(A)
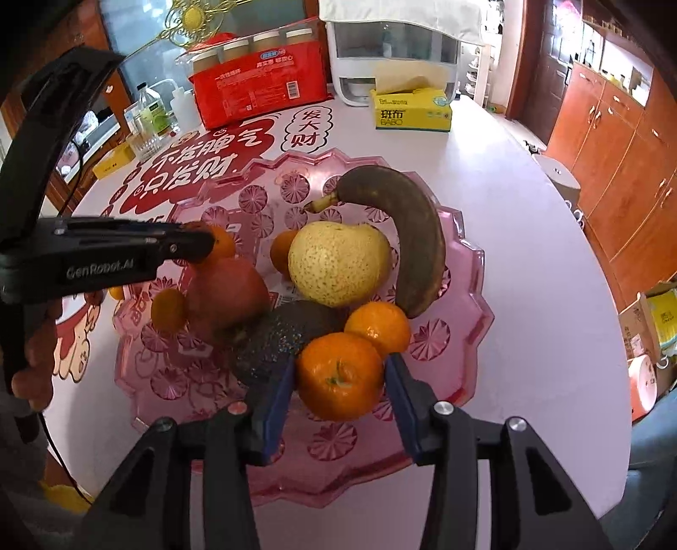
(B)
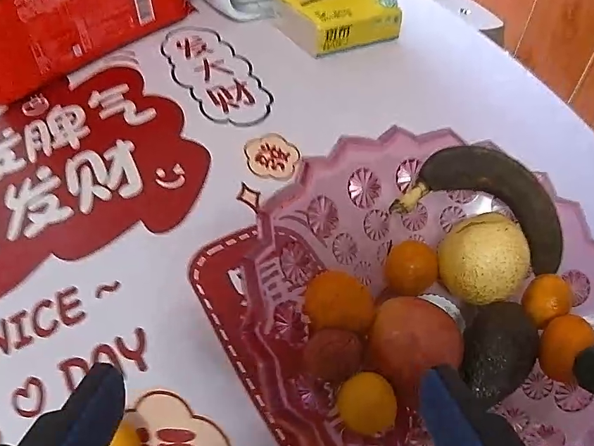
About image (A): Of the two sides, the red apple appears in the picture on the left.
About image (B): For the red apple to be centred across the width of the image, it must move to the left.
